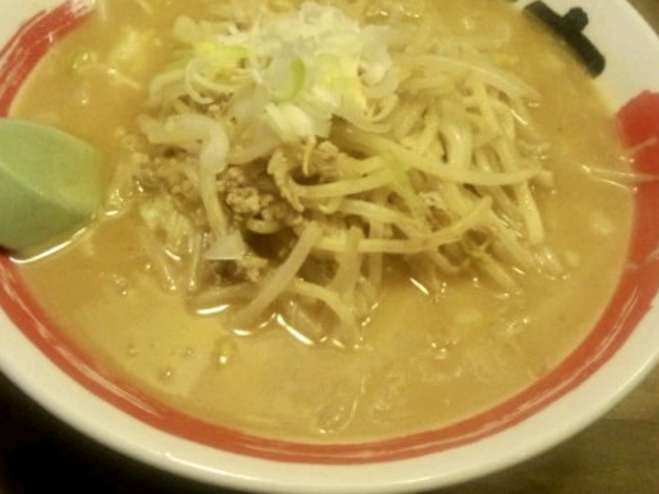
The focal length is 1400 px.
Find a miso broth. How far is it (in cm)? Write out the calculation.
Position in the image: (412, 315)
Opposite edges: (11, 110), (620, 273)
Apparent span = √((620 - 11)² + (273 - 110)²) = 630 px
Actual span ≈ 16.8 cm
Distance from the camera = focal length × actual span / apparent span = 1400 × 16.8 / 630 = 37.3 cm
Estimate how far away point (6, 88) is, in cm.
39.9
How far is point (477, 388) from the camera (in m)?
0.354
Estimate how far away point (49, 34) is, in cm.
41.9
